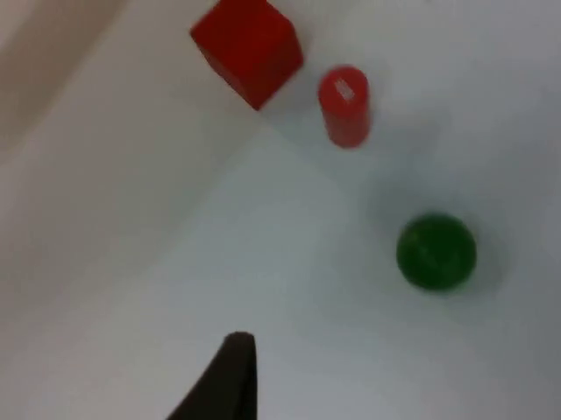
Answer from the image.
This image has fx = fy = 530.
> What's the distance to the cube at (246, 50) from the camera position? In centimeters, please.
32.2
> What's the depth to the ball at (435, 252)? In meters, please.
0.299
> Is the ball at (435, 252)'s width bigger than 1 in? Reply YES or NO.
YES.
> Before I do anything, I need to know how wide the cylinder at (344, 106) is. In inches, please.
1.0
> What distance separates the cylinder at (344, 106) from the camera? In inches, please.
11.7
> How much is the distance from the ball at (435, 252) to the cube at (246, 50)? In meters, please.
0.163
